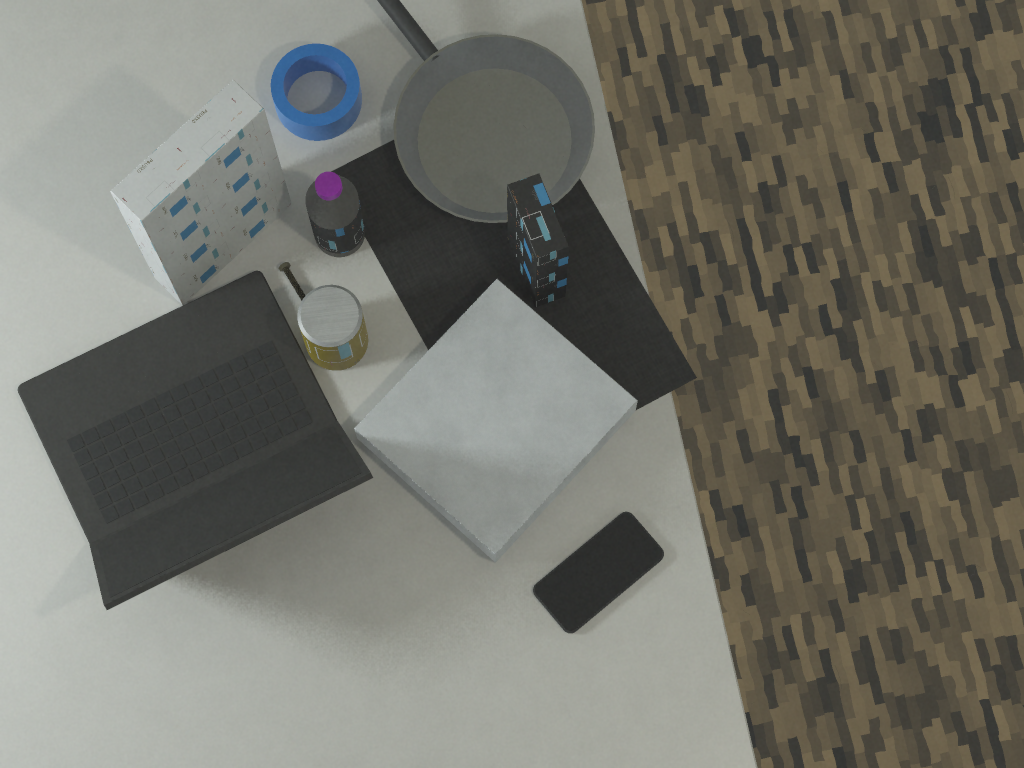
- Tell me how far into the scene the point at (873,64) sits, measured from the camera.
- 3.63 m
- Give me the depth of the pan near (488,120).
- 2.70 m
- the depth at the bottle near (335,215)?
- 2.54 m
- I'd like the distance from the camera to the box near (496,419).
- 2.56 m
